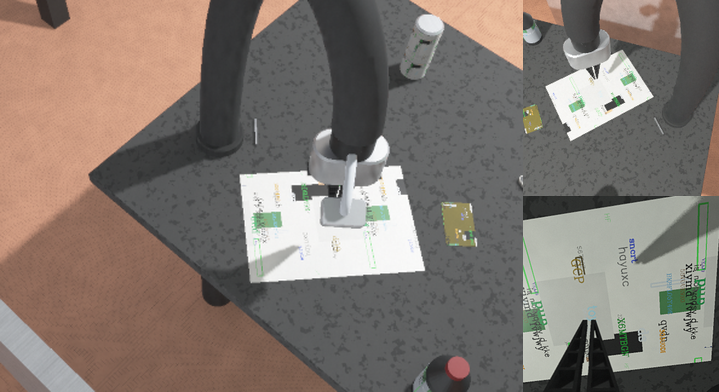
which one closer to camera, the spot at (703, 391) or the spot at (554, 305)? spot at (554, 305)
Is the spot at (672, 208) less than 10 cm out from the lens? (Y/N) N.
Figure out whether the spot at (656, 288) or the spot at (681, 372) is nearer the camera. spot at (656, 288)
Could you work out the distance between the spot at (672, 208) and the spot at (554, 305)? Use centimetres. Digits only. 16.7
In this picture, how far from the camera is the spot at (625, 210)? Use centimetres. Digits only. 19.2
What's the as-the-crow-flies distance from the spot at (681, 372) to the spot at (656, 288)? Use centimetres. Digits only. 13.3
depth of the spot at (714, 327)
Use centimetres. Digits only. 25.6
